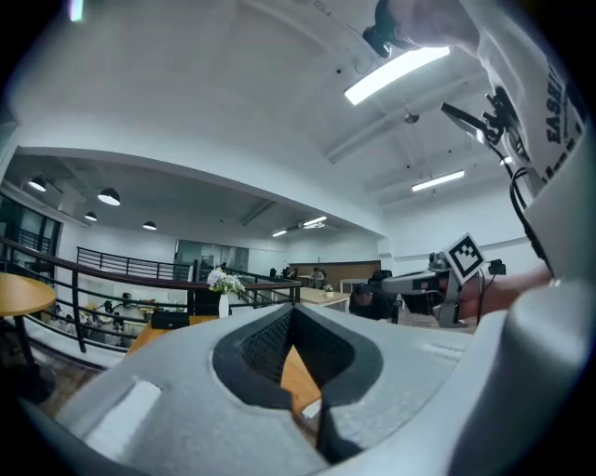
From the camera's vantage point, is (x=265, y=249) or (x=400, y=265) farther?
(x=265, y=249)

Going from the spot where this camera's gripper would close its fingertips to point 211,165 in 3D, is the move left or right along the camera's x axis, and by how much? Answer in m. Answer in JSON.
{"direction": "left", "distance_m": 0.953}

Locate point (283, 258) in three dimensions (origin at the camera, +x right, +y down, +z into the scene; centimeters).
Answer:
(-59.3, 120.4, 718.4)

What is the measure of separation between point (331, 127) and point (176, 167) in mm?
2590

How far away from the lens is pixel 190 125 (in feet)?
4.056

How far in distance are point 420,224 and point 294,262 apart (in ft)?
18.769

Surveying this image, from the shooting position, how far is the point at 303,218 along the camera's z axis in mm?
6402

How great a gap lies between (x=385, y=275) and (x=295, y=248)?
571.7cm

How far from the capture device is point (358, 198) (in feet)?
10.722

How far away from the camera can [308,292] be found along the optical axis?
2502 millimetres

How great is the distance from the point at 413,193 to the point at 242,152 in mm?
4606

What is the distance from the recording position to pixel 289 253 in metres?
7.801

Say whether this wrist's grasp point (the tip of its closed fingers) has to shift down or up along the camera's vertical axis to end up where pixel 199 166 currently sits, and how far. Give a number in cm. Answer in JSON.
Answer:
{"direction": "up", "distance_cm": 81.1}

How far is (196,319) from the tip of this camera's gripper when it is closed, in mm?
1221

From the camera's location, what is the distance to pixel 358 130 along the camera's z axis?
2183mm

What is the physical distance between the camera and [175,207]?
4.914 meters

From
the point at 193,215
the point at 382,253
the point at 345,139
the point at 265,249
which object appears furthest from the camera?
the point at 265,249

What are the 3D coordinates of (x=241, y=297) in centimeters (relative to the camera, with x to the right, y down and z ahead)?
(-171.0, 200.6, 414.1)

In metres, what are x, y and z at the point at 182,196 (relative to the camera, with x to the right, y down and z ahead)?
(-4.072, -1.427, 4.231)

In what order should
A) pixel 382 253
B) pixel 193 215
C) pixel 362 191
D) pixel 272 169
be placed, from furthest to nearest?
1. pixel 193 215
2. pixel 382 253
3. pixel 362 191
4. pixel 272 169

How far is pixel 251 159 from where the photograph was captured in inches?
67.06

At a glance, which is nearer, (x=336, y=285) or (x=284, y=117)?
(x=284, y=117)

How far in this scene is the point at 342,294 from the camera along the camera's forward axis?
2270mm

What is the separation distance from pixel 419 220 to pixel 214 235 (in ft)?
25.651

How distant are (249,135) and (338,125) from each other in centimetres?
164.2

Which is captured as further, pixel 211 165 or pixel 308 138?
pixel 308 138

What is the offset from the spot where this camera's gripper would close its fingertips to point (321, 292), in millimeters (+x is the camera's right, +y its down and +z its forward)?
(484, 995, 2351)
